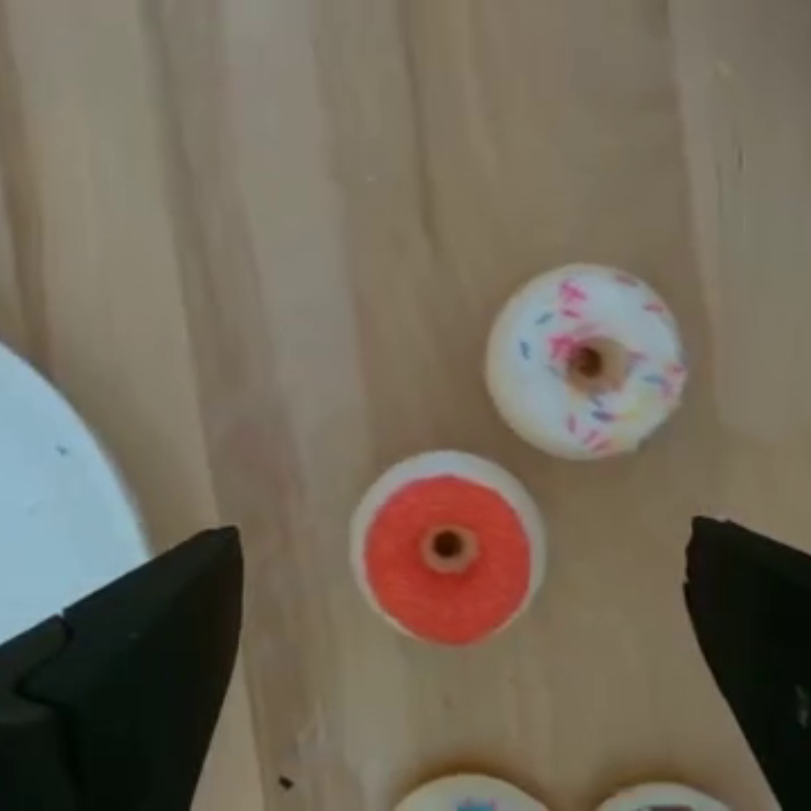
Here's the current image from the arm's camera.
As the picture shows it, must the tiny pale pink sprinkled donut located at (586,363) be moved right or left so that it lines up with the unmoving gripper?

left

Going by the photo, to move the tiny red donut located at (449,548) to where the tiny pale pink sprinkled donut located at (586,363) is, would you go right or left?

right

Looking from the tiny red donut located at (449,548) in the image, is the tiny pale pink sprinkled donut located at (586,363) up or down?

up

